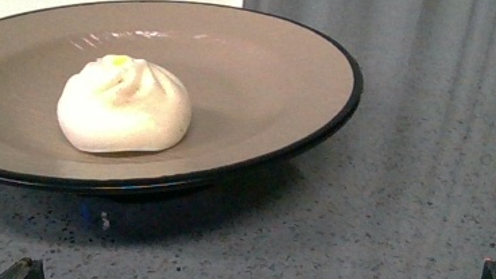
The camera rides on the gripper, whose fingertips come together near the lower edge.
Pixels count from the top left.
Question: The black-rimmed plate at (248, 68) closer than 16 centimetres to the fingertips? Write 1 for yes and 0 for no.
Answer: 0

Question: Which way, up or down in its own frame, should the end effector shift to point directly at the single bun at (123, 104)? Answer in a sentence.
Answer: To aim directly at the single bun at (123, 104), the end effector must shift, in its own frame, down.

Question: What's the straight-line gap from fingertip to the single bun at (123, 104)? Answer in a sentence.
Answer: From the end effector fingertips to the single bun at (123, 104) it is 13.7 centimetres.

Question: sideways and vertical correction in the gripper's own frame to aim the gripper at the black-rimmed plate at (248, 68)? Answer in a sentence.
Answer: The in-plane displacement from the gripper axis to the black-rimmed plate at (248, 68) amounts to 1.5 centimetres to the right and 4.4 centimetres down.

